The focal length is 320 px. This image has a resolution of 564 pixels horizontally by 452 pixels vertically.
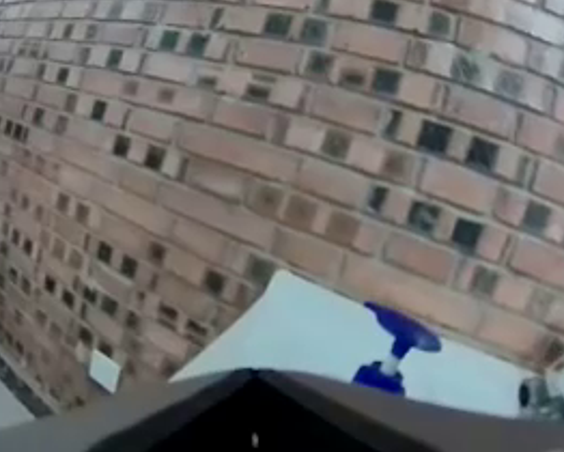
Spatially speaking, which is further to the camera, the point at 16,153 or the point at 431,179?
the point at 16,153

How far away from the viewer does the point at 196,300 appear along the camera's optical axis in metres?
0.60

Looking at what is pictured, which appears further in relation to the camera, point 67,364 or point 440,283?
point 67,364

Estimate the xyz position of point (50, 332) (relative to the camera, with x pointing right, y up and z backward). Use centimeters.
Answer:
(-62.3, -30.2, -73.2)

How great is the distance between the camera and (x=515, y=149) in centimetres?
43.7

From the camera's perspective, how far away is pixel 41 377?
0.77m

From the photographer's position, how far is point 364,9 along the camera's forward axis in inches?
18.52

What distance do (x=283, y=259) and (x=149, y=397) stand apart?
0.47 meters

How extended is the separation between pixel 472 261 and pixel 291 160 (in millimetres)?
325

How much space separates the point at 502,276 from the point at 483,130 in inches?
8.76

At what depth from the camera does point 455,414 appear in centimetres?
7.5

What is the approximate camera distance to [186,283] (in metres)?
0.60

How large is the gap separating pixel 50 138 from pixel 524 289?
1.03 m

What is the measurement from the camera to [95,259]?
65.9 centimetres

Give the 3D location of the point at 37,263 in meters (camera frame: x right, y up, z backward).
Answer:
(-0.649, -0.108, -0.721)

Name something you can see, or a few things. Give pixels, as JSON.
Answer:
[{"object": "blue pump", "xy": [399, 341]}]

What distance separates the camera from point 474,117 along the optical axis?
0.45m

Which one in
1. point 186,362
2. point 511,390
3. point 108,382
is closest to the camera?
point 511,390
